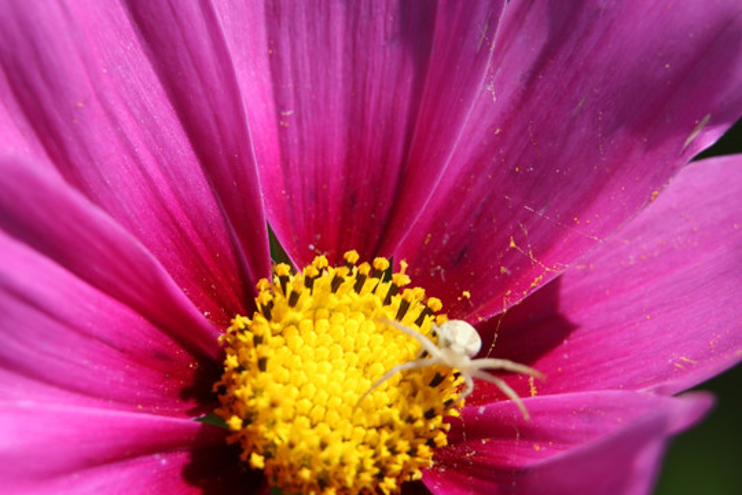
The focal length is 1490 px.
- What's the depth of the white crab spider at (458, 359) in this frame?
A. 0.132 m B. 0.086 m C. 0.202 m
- B. 0.086 m
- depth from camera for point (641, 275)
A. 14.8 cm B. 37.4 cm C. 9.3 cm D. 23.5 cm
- C. 9.3 cm
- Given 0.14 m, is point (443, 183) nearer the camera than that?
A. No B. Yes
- B. Yes
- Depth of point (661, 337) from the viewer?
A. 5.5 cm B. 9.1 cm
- B. 9.1 cm
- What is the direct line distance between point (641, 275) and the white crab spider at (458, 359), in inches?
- 0.6 in
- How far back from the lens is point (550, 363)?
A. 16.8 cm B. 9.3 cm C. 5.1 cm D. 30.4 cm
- B. 9.3 cm
